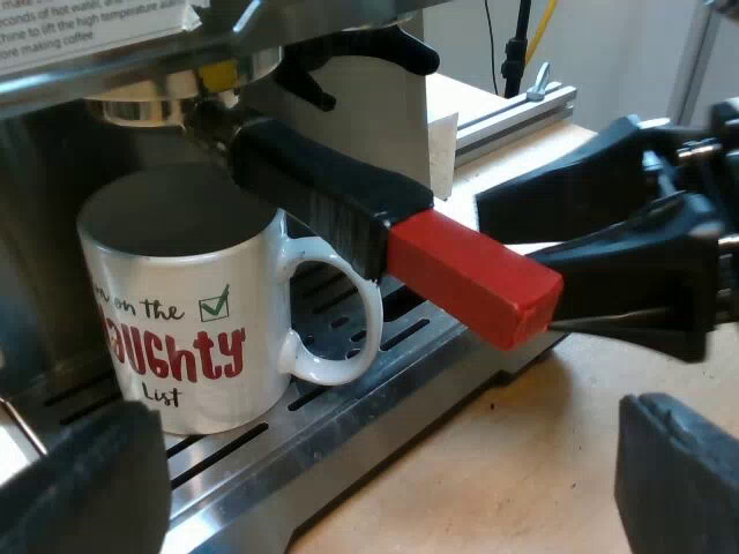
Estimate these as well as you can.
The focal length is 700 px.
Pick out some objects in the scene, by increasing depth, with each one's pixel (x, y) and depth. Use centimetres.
- red and black portafilter: [379, 221]; 19.4 cm
- silver espresso machine: [96, 96]; 22.4 cm
- white mug: [189, 271]; 26.1 cm

